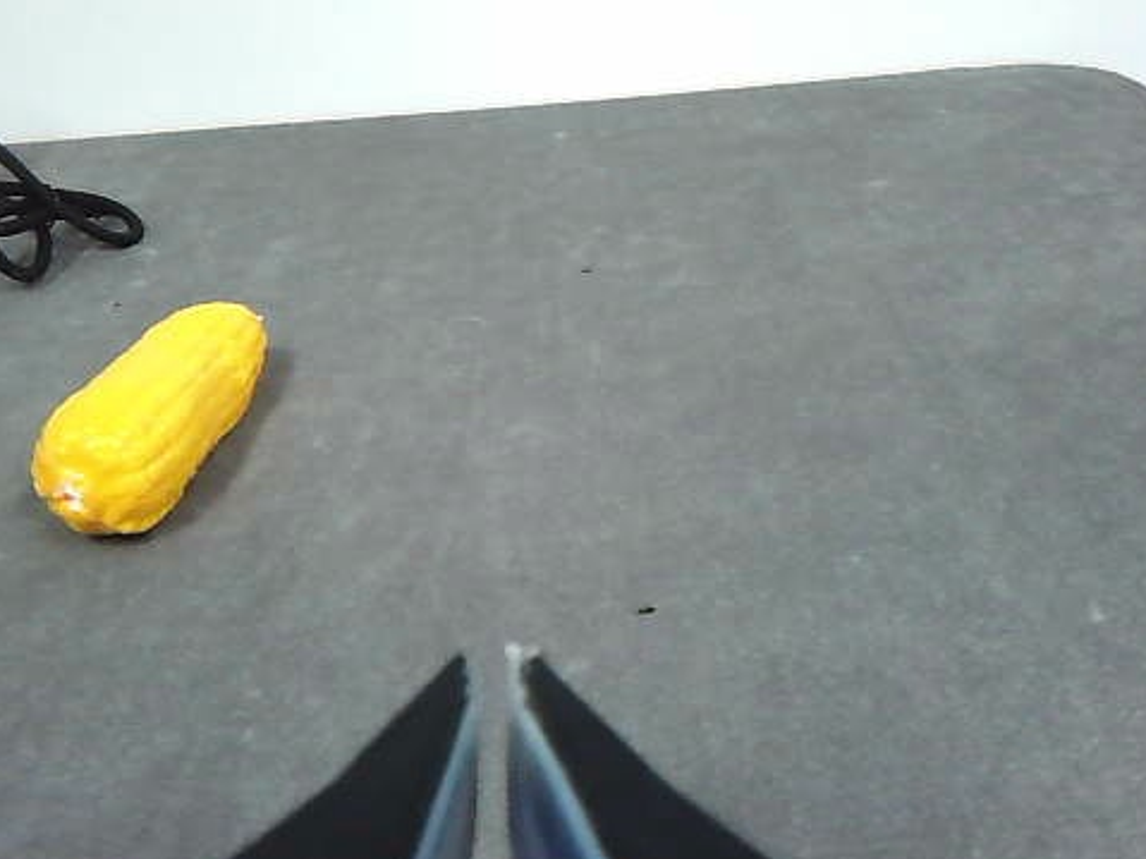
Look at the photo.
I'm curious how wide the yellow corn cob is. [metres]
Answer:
approximately 0.046 m
